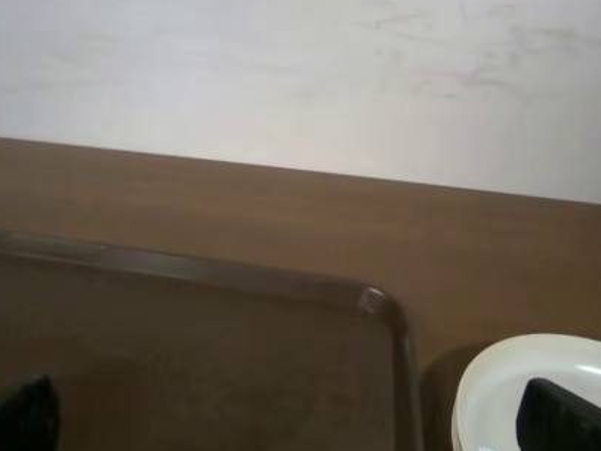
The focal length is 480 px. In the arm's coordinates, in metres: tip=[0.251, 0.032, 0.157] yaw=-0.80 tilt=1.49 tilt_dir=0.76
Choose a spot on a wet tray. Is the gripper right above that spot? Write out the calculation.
Wet tray: at (228, 367)
Spot straight below the gripper: below the image
Offset right in the image ≈ -0.031 m
Offset up in the image ≈ 0.171 m
Image right, in the arm's axes = (cos(yaw), sin(yaw)) = (cos(-0.80), sin(-0.80)) = (0.697, -0.717)
Image up, in the arm's axes = (-sin(yaw), cos(yaw)) = (0.717, 0.697)
Move = offset right * image right + offset up * image up = -0.031 * (0.697, -0.717) + 0.171 * (0.717, 0.697) = (0.101, 0.141) m
Goal = tip + move = (0.251, 0.032) + (0.101, 0.141) = (0.352, 0.173) m
Length of the move = sqrt(0.101^2 + 0.141^2) = 0.173 m
Lined up (within 0.02 m)? 0.173 >= 0.02, so no
